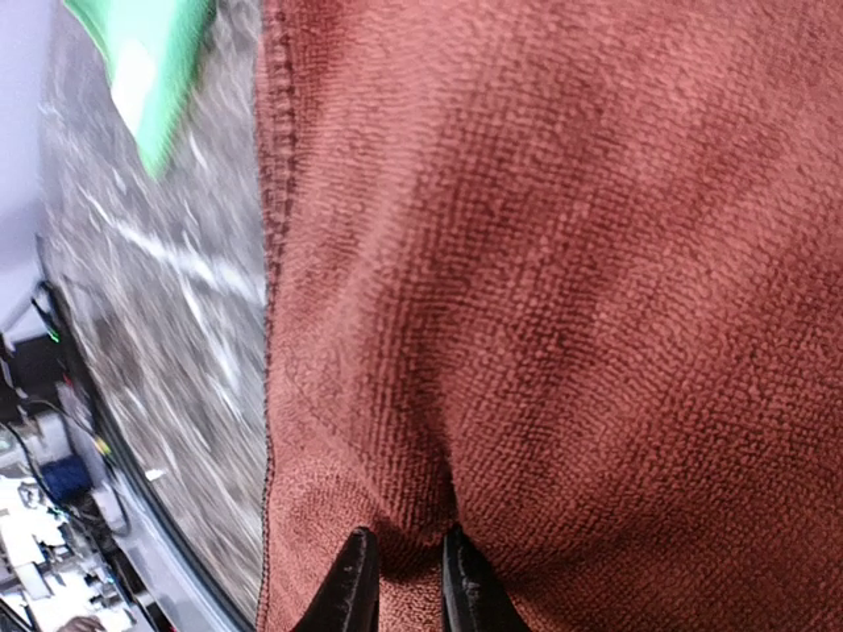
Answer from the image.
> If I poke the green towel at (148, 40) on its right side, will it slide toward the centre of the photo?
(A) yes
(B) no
B
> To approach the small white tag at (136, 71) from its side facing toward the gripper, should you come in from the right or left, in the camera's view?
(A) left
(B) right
B
